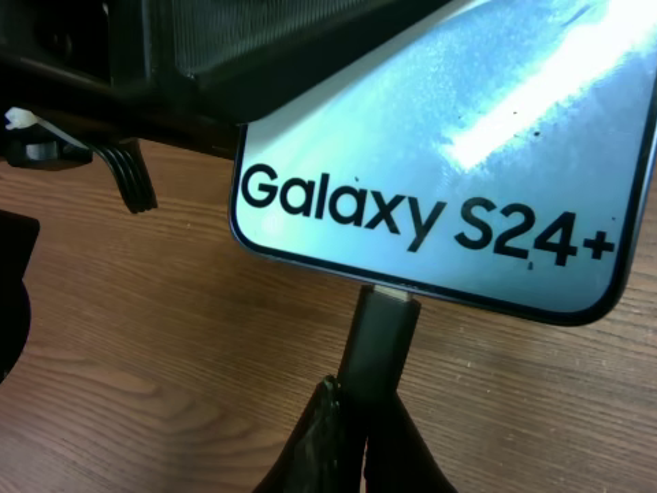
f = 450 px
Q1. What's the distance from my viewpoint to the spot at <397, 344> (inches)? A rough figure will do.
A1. 3 in

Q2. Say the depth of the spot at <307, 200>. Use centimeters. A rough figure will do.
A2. 8 cm

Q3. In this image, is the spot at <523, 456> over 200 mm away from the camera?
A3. Yes

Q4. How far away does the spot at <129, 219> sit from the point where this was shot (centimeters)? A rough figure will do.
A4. 46 cm

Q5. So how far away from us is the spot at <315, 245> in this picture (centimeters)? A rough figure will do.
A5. 8 cm

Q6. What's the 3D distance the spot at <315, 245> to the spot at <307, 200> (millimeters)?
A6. 9 mm

